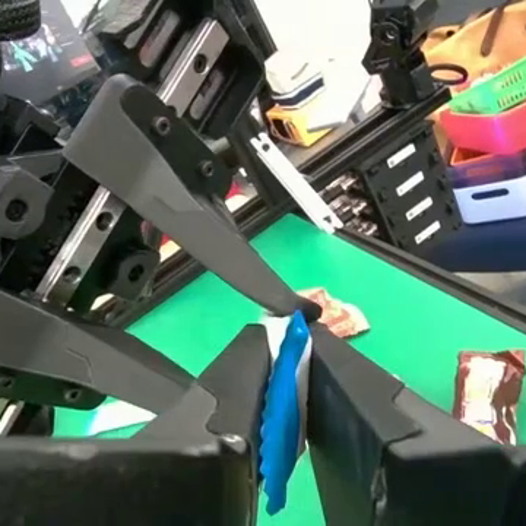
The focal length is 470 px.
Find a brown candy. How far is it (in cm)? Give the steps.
Pixel: (491, 371)
Opposite edges: (456, 388), (519, 398)
Size in pixels = √((519 − 456)² + (398 − 388)²) = 64 px
Actual size ≈ 3.5 cm
Distance = focal length × actual size / size in pixels = 470 × 3.5 / 64 = 25.7 cm
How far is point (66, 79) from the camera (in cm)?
96.3
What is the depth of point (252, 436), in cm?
6.4
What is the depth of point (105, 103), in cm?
12.7
